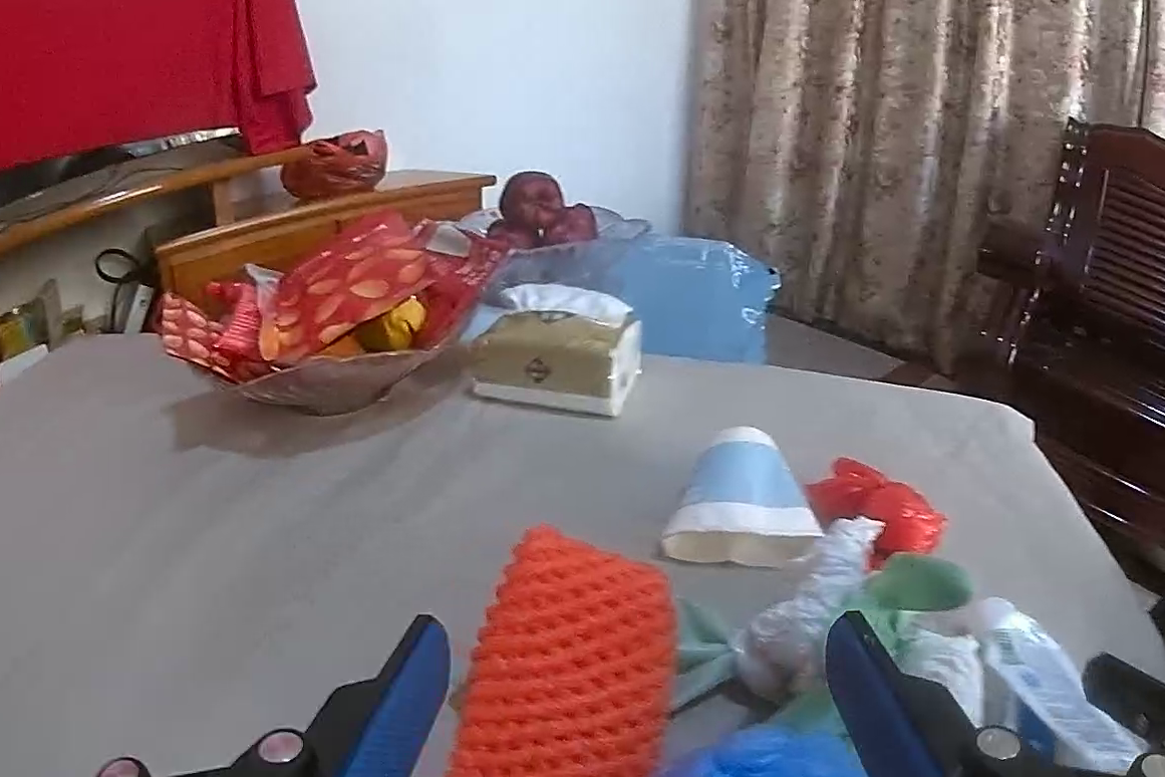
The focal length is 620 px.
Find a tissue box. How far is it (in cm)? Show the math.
Position in the image: (550, 359)
Endpoints: (551, 407), (560, 312)
Size in pixels = sqrt((560 - 551)**2 + (407 - 312)**2) = 95 px
True size ~ 7.4 cm
Distance = focal length * true size / size in pixels = 620 * 7.4 / 95 = 48.3 cm
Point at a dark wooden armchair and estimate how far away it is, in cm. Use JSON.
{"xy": [1125, 336], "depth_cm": 129.2}
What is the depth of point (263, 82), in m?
0.905
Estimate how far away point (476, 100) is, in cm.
169.2
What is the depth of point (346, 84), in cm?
136.4
